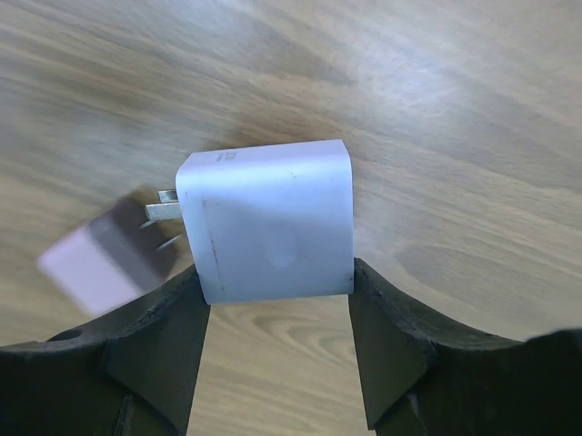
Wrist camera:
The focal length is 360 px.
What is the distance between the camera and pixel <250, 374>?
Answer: 22.2 centimetres
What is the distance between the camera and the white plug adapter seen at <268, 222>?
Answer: 11.8 centimetres
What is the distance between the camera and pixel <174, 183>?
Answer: 17.0 centimetres
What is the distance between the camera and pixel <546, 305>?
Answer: 20.4 centimetres
